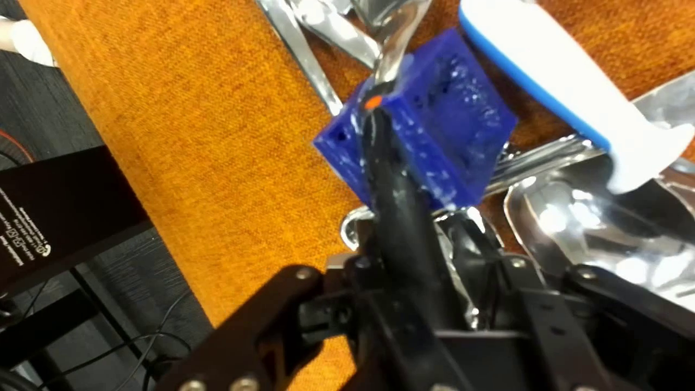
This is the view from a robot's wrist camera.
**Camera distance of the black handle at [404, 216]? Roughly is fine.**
0.11 meters.

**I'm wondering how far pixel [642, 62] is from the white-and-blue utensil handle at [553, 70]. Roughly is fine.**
0.03 meters.

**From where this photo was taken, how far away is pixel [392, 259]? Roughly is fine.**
0.12 meters.

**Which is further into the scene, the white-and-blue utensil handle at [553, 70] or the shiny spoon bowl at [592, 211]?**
The shiny spoon bowl.

